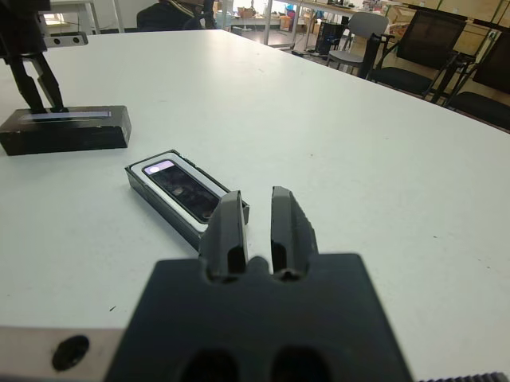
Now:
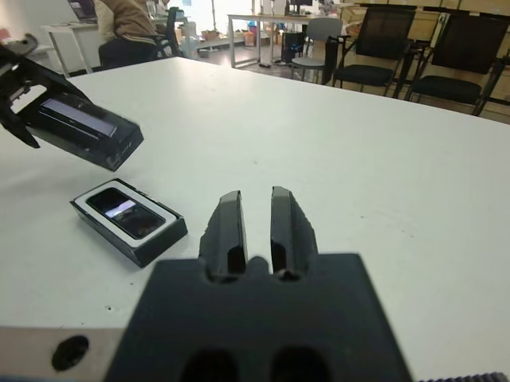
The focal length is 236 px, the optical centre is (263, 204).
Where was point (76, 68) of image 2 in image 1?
[108, 27]
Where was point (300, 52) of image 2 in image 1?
[336, 46]
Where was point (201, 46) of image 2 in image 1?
[235, 23]
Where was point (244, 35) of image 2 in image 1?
[280, 18]
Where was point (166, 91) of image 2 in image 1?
[213, 64]
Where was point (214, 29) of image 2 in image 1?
[251, 8]
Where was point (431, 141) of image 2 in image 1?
[495, 163]
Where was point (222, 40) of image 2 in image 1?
[258, 21]
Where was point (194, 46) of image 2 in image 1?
[228, 22]
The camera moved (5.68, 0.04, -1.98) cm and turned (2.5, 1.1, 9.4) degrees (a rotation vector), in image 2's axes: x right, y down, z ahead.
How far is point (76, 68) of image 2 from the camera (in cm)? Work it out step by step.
In image 1: (108, 27)
Lens distortion: small
Without the rotation = (108, 27) rotated by (-2.5, -1.1, -9.4) degrees = (80, 68)
Parallax in x = 80 - 76 = 4 px, too small to triangulate
Depth ≈ 272.1 cm
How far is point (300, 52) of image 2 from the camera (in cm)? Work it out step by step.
In image 1: (336, 46)
Lens distortion: small
Without the rotation = (336, 46) rotated by (-2.5, -1.1, -9.4) degrees = (304, 52)
Parallax in x = 304 - 300 = 4 px, too small to triangulate
Depth ≈ 354.2 cm
